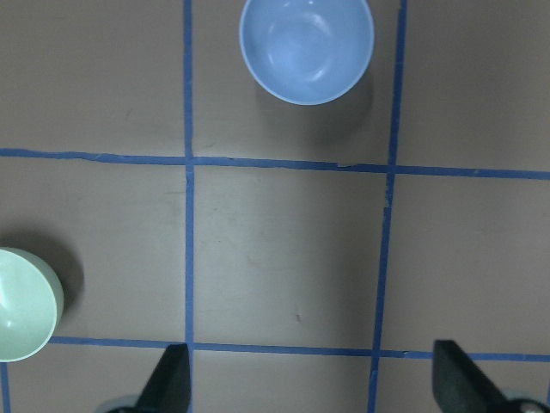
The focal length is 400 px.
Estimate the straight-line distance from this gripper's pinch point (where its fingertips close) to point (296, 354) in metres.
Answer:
0.373

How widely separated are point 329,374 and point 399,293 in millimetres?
139

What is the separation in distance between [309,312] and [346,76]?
0.284m

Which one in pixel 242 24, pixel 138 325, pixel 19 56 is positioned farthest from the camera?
pixel 138 325

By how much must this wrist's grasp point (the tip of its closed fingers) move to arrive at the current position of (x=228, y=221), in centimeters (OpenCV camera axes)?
(-7.3, -4.0, 31.6)

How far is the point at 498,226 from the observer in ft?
1.582

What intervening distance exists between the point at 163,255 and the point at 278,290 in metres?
0.147

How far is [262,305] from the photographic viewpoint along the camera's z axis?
49.7 centimetres

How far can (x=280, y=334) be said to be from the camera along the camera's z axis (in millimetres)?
504

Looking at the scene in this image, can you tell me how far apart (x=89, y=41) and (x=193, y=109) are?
0.133m

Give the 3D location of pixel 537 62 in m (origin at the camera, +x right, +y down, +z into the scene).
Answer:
(0.293, -0.162, 0.447)

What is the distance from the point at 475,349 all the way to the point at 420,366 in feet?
0.242

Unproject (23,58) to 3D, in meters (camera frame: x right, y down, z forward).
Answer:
(-0.283, -0.164, 0.438)

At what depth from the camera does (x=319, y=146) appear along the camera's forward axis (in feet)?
1.512

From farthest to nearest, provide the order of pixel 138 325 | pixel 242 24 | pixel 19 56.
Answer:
pixel 138 325 > pixel 19 56 > pixel 242 24

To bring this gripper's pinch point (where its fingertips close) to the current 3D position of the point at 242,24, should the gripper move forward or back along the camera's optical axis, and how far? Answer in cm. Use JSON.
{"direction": "forward", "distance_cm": 21.9}

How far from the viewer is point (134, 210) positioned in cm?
47.2

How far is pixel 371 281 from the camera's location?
0.492 metres

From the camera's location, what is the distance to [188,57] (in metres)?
0.441

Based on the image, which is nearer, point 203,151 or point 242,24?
point 242,24

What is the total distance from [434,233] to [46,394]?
53.6cm

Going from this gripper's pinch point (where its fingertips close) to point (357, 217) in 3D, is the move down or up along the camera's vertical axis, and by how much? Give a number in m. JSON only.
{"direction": "up", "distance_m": 0.045}

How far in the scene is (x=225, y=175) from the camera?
466mm

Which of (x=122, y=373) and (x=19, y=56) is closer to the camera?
(x=19, y=56)

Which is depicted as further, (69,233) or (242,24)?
(69,233)

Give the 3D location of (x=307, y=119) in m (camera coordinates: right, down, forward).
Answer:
(0.033, -0.099, 0.455)

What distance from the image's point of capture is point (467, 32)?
1.444 ft
